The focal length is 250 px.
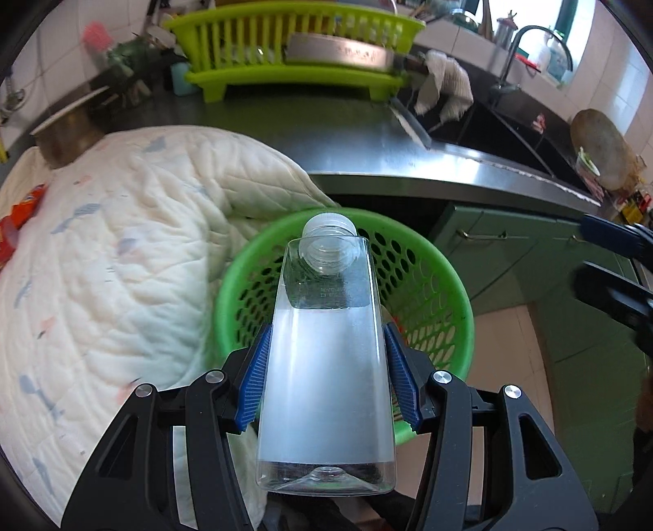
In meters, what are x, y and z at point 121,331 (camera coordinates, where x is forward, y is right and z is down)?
(0.128, -0.146, 0.048)

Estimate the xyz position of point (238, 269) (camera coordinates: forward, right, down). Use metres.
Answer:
(0.242, -0.090, 0.006)

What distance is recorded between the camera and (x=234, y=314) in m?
0.233

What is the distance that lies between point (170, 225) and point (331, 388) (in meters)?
0.181

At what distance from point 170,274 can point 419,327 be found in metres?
0.310

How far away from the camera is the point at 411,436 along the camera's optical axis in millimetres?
173

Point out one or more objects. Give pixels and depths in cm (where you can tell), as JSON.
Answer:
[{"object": "clear square plastic bottle", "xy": [327, 368]}, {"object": "white cap", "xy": [329, 224]}, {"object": "green perforated basket", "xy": [443, 286], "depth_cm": 28.1}, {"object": "white quilted cloth", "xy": [123, 266], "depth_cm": 15.3}]

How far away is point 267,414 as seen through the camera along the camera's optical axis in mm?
84

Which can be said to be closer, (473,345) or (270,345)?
(270,345)

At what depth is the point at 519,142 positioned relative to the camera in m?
0.456

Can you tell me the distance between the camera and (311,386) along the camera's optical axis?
3.57 inches

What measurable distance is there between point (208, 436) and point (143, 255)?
16.9cm

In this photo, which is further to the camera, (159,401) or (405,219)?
(405,219)

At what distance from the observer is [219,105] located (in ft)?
1.068

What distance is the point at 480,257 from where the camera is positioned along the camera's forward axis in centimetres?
45.9

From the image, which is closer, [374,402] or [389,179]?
[374,402]

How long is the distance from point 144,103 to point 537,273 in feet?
3.948

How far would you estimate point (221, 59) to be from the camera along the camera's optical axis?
27.4 cm
